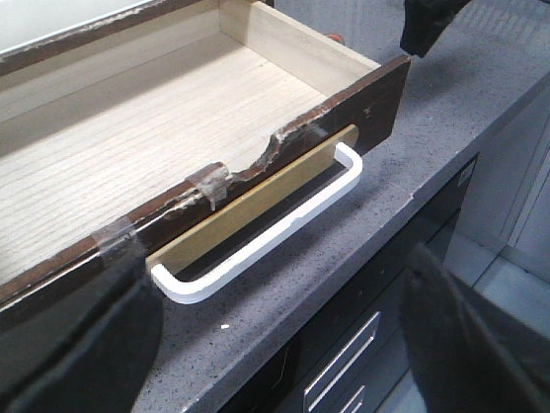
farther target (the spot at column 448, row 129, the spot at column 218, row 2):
The spot at column 448, row 129
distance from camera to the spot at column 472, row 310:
85 mm
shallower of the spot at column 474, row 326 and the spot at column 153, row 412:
The spot at column 474, row 326
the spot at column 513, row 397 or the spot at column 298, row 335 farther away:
The spot at column 298, row 335
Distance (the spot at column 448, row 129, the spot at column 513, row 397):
550 mm
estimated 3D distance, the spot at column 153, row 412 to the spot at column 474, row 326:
338 mm
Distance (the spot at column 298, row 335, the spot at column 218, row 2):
338 mm
